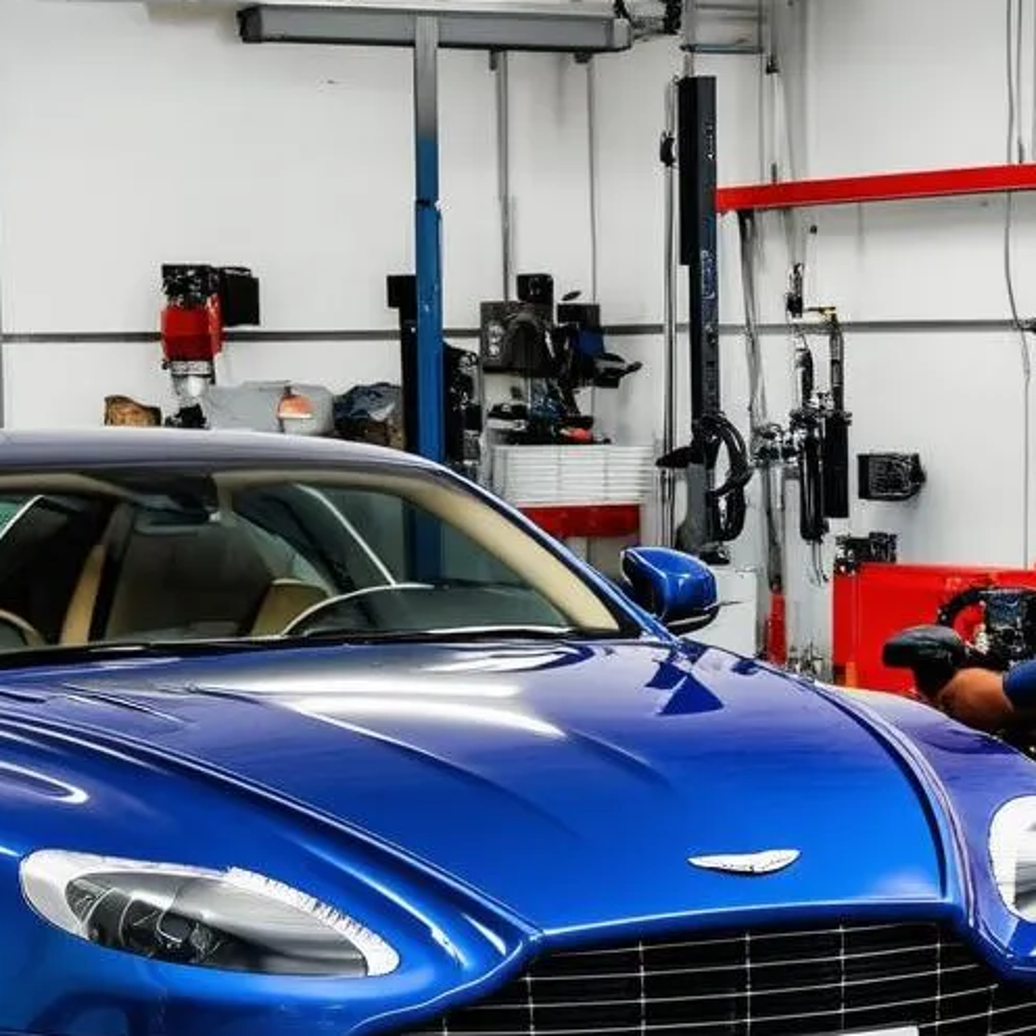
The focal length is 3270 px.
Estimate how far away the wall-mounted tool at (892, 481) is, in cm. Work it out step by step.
Edge pixels: (857, 478), (926, 478)
Physical size across the view ≈ 27.8 cm
Apparent size = 926 − 857 = 69 px
Distance = focal length × physical size / apparent size = 3270 × 27.8 / 69 = 1317.5 cm
